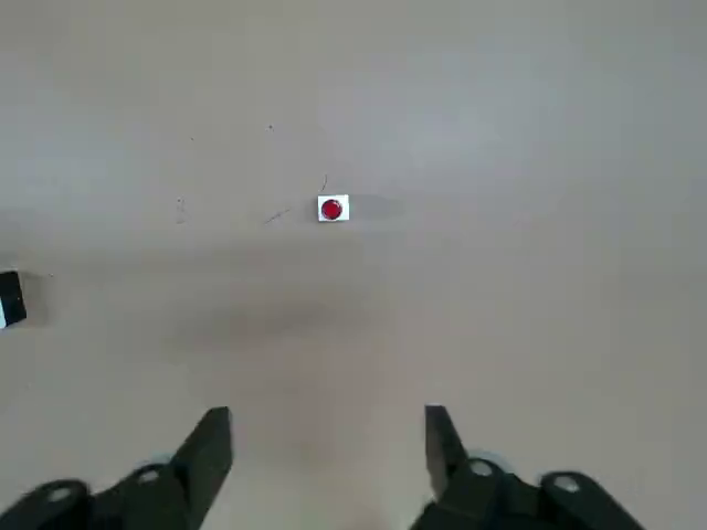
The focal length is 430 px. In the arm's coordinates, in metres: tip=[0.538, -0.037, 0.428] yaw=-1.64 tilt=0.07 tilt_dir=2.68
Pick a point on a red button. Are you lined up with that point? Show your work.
Red button: pixel (333, 209)
Spot straight below the gripper: (357, 251)
Gap right in the picture ≈ -0.027 m
Gap up in the picture ≈ 0.059 m
Picture right, in the arm's axes = (cos(yaw), sin(yaw)) = (cos(-1.64), sin(-1.64)) = (-0.069, -0.998)
Picture up, in the arm's axes = (-sin(yaw), cos(yaw)) = (0.998, -0.069)
Move = gap right × picture right + gap up × picture up = -0.027 × (-0.069, -0.998) + 0.059 × (0.998, -0.069) = (0.061, 0.023) m
Target = tip + move = (0.538, -0.037) + (0.061, 0.023) = (0.599, -0.014) m
Length of the move = √(0.061² + 0.023²) = 0.065 m
Lined up (within 0.02 m)? 0.065 ≥ 0.02, so no
